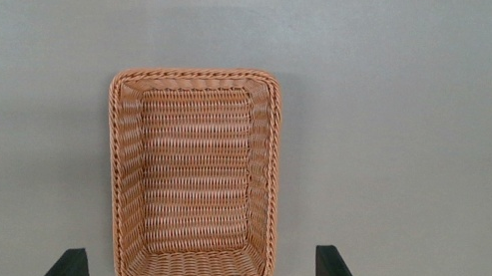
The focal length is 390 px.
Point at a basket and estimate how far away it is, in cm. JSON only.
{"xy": [196, 132], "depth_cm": 61.4}
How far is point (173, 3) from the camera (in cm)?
58.9
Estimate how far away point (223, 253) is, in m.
0.645
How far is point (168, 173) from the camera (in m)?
0.621
